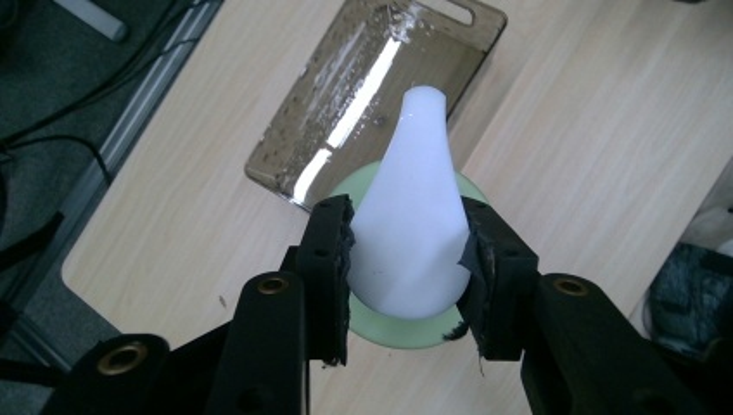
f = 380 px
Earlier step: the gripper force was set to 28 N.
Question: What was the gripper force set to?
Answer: 28 N

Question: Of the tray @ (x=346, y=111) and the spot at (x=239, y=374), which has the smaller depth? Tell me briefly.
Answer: The spot at (x=239, y=374).

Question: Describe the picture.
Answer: A black gripper holds a smooth white object with a narrow neck above a round green item on a light wooden table, with a translucent brownish tray-like object nearby.

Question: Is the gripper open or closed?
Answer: It is closed around a white object.

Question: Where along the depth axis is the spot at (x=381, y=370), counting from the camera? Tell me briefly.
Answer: Looks like 41.6 centimetres.

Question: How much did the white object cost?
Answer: The photo can't show what it cost.

